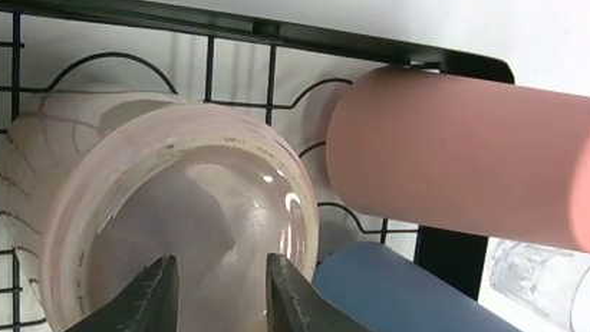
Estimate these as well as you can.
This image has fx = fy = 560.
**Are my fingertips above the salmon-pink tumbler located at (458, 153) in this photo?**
No.

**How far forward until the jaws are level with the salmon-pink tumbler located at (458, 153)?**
3.6in or so.

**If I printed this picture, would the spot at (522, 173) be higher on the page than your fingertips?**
Yes.

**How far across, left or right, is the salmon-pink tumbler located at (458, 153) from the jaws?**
Around 4.1in to the right.

